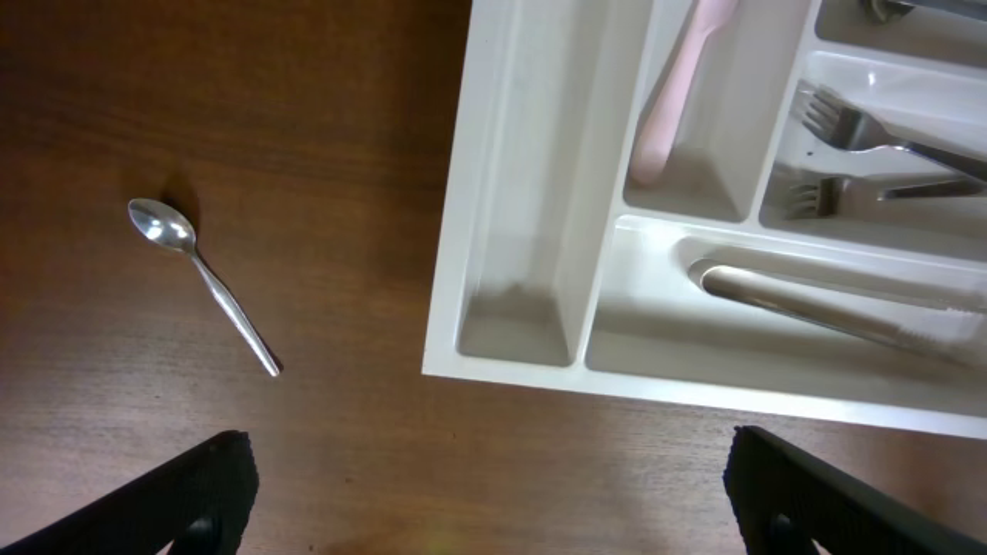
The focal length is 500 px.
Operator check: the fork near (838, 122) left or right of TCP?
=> Right for the fork near (838, 122).
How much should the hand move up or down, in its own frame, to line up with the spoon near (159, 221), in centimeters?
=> You'd move 2.8 centimeters down.
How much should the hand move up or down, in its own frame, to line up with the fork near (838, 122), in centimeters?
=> You'd move 2.3 centimeters up.
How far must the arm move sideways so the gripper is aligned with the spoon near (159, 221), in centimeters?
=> It's 20.1 centimeters to the left.
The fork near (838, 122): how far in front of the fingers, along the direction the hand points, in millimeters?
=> That'd be 256 millimeters.
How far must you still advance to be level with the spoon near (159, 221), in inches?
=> About 8.3 inches.
